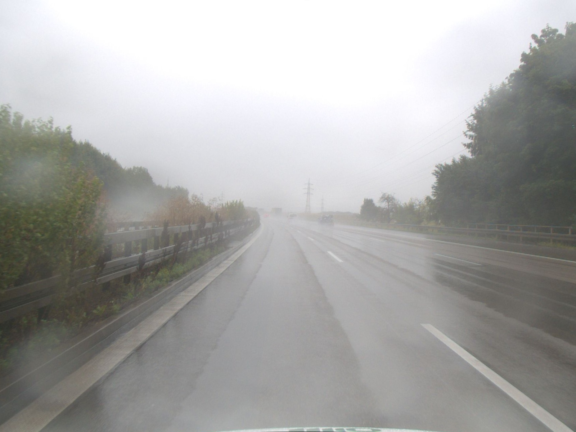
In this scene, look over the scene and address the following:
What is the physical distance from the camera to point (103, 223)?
7437 millimetres

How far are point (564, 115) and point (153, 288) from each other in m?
36.6

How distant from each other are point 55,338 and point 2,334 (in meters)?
0.55

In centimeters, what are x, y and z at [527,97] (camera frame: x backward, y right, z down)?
(-4366, 1819, -858)

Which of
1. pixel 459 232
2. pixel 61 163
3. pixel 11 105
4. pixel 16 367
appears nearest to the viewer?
pixel 16 367

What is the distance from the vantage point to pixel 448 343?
712 cm

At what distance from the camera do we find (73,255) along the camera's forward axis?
7.10 m

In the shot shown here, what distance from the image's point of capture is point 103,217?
7614 mm

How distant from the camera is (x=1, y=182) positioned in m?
4.27

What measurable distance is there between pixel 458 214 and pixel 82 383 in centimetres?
5321

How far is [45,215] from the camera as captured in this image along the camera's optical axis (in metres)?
6.05

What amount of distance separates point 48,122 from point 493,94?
154ft

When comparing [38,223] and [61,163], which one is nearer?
[38,223]

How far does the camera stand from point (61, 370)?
18.9ft

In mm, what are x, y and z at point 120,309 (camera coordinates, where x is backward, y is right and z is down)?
(-8170, -2332, 1235)

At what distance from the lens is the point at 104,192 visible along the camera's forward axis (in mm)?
7992

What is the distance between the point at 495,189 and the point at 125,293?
46.2 m

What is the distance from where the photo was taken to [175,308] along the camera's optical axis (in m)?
9.64

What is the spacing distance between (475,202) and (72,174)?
5036cm

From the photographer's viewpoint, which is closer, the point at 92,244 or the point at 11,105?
the point at 11,105

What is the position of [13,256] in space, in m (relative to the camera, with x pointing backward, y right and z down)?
(-5.04, -2.34, 0.33)

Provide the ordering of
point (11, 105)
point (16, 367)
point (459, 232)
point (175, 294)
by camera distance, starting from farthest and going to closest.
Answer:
point (459, 232)
point (175, 294)
point (11, 105)
point (16, 367)

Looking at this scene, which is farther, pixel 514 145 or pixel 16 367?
pixel 514 145
